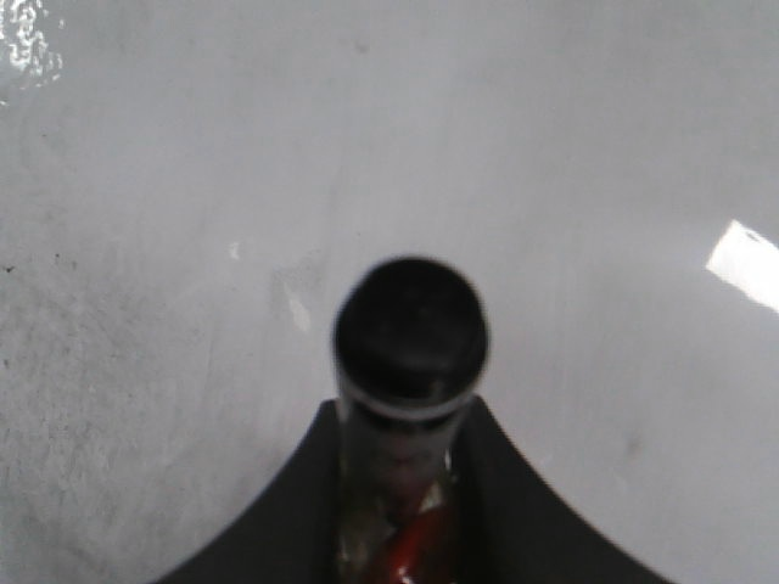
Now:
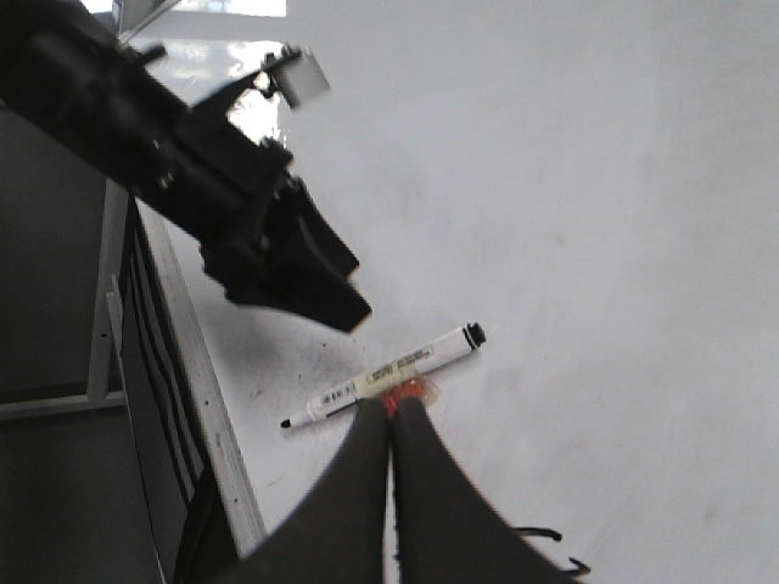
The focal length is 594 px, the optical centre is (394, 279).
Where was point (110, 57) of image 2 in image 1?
moved
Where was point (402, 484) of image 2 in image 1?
on the gripper
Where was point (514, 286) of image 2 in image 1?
[302, 130]
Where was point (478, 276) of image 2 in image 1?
[246, 122]
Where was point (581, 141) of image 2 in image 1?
out of view
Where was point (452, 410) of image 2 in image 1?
[222, 339]
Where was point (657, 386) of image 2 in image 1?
[528, 251]
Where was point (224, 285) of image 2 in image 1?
moved
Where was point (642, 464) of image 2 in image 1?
[517, 374]
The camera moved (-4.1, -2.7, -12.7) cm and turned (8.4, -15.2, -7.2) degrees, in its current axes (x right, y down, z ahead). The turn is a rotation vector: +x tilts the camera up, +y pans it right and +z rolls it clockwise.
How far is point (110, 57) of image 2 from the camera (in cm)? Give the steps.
In image 1: it moved, so can't triangulate
Estimated depth: about 27.5 cm
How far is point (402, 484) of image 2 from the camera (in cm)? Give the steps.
In image 1: it moves with the camera, so can't triangulate
Estimated depth: about 8.1 cm
